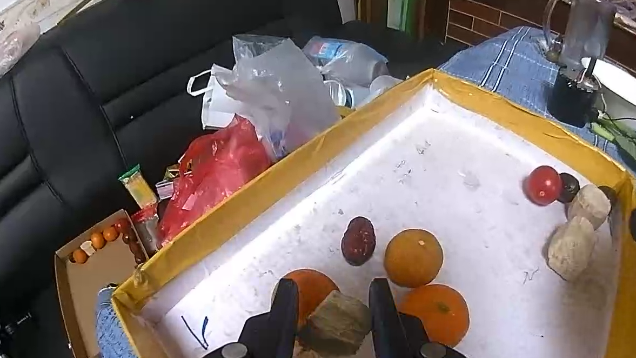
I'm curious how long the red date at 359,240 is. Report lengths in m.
0.029 metres
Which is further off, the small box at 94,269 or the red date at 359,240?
The small box
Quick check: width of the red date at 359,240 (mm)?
19 millimetres
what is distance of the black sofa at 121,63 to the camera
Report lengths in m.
0.616 metres
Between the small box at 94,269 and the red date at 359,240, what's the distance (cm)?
62.6 centimetres
